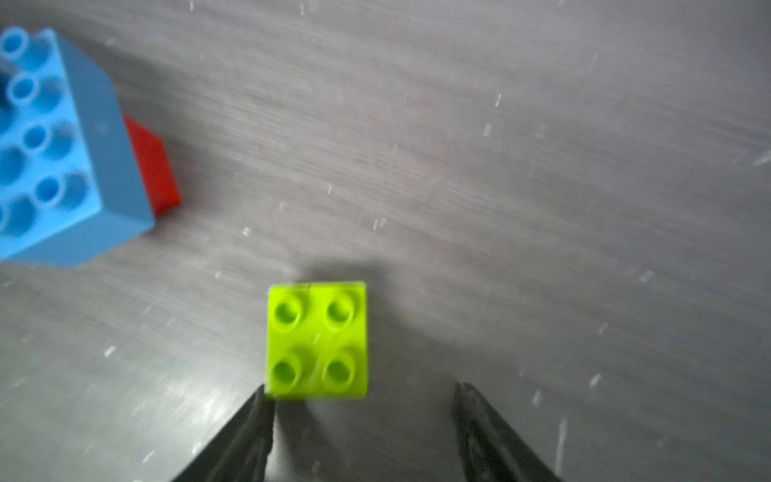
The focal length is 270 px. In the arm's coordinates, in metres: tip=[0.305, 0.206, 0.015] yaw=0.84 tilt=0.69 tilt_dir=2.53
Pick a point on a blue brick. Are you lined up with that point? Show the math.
Blue brick: at (73, 198)
Spot straight below the gripper: (377, 395)
Gap right in the picture ≈ -0.080 m
Gap up in the picture ≈ 0.055 m
Picture right, in the arm's axes = (cos(yaw), sin(yaw)) = (cos(0.84), sin(0.84)) = (0.667, 0.745)
Picture up, in the arm's axes = (-sin(yaw), cos(yaw)) = (-0.745, 0.667)
Move = gap right * picture right + gap up * picture up = -0.080 * (0.667, 0.745) + 0.055 * (-0.745, 0.667) = (-0.094, -0.023) m
New position = tip + move = (0.305, 0.206) + (-0.094, -0.023) = (0.211, 0.183) m
Length of the move = sqrt((-0.094)^2 + (-0.023)^2) = 0.097 m
Lined up (within 0.02 m)? 0.097 >= 0.02, so no
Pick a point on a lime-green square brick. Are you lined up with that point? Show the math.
Lime-green square brick: at (317, 313)
Spot straight below the gripper: (377, 395)
Gap right in the picture ≈ -0.016 m
Gap up in the picture ≈ 0.027 m
Picture right, in the arm's axes = (cos(yaw), sin(yaw)) = (cos(0.84), sin(0.84)) = (0.667, 0.745)
Picture up, in the arm's axes = (-sin(yaw), cos(yaw)) = (-0.745, 0.667)
Move = gap right * picture right + gap up * picture up = -0.016 * (0.667, 0.745) + 0.027 * (-0.745, 0.667) = (-0.031, 0.006) m
New position = tip + move = (0.305, 0.206) + (-0.031, 0.006) = (0.274, 0.212) m
Length of the move = sqrt((-0.031)^2 + 0.006^2) = 0.032 m
Lined up (within 0.02 m)? 0.032 >= 0.02, so no
